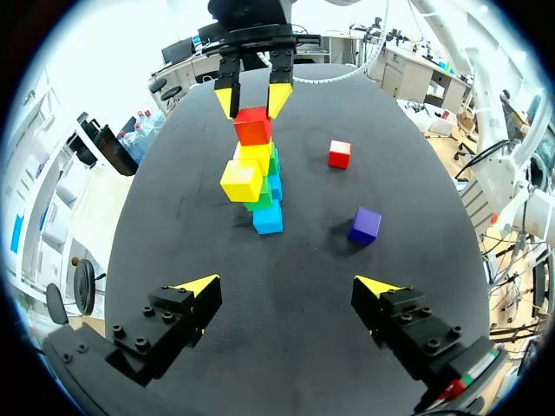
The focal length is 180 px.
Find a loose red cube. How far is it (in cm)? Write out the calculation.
Position in the image: (340, 153)
Edge pixels: (328, 153), (351, 156)
Apparent span = sqrt((351 - 328)**2 + (156 - 153)**2) = 23 px
Actual span ~ 3.3 cm
Depth = focal length * actual span / apparent span = 180 * 3.3 / 23 = 25.8 cm
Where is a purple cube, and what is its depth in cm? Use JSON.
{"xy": [365, 224], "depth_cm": 18.9}
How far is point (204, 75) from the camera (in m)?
1.21
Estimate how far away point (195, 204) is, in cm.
26.2
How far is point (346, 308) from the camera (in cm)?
17.5
